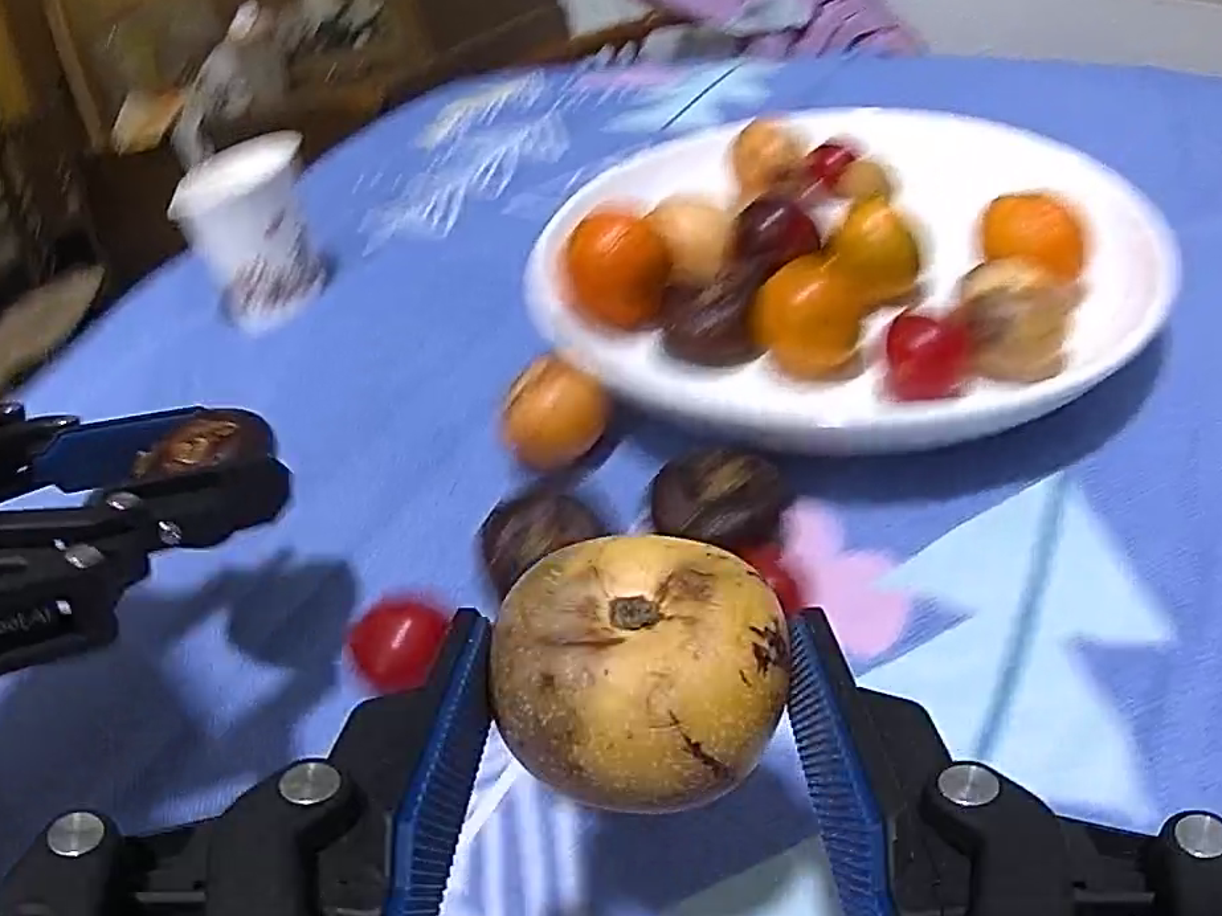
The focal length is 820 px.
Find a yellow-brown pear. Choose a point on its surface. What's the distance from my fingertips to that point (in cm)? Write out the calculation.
Where the fingertips would meet: pixel (650, 648), depth ≈ 12.9 cm
Yellow-brown pear: pixel (638, 674), depth ≈ 10.0 cm
Forward = object depth - fingertip depth = 10.0 - 12.9 = -2.9 cm
Right of the fingertips ≈ -0.2 cm
Down from the fingertips ≈ -0.5 cm
Total distance = √(forward² + right² + down²) = √((-2.9)² + (-0.2)² + (-0.5)²) = 2.9 cm
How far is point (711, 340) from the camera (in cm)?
28.3
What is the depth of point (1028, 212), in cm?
27.3
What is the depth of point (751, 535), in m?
0.219
